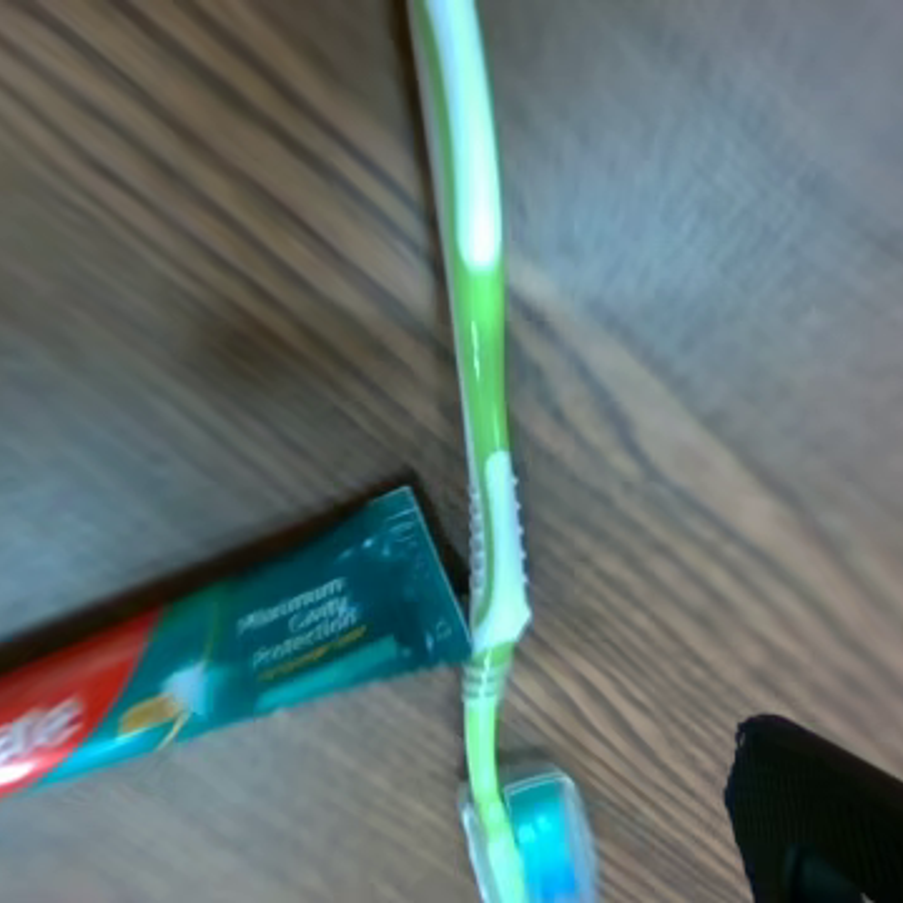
### what's the forward distance to the toothpaste tube from the fingertips along the approach axis
(Unit: mm)
47mm

### How much do the fingers need to go left or right to get in line with the toothpaste tube in mm?
1mm to the right

